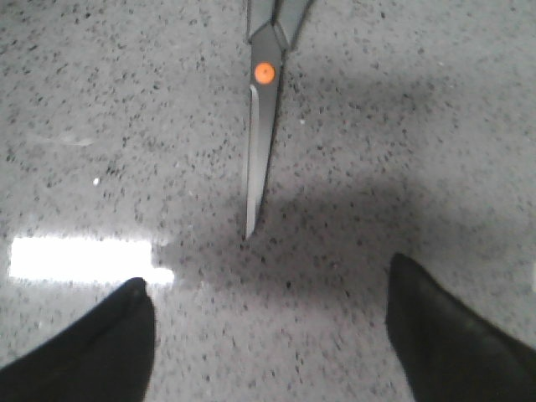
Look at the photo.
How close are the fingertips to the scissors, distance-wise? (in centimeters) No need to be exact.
15
